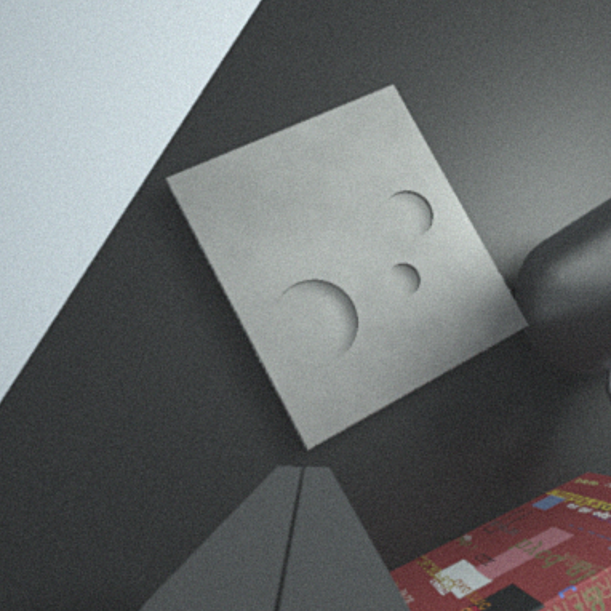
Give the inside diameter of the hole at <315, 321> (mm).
42
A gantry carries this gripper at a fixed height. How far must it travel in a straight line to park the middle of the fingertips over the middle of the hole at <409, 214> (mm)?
135
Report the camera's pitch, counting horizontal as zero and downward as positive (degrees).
77
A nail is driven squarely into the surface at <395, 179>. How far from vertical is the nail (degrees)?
0
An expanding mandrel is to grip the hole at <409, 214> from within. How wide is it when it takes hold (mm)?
26
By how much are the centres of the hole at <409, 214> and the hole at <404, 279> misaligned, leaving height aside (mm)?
35
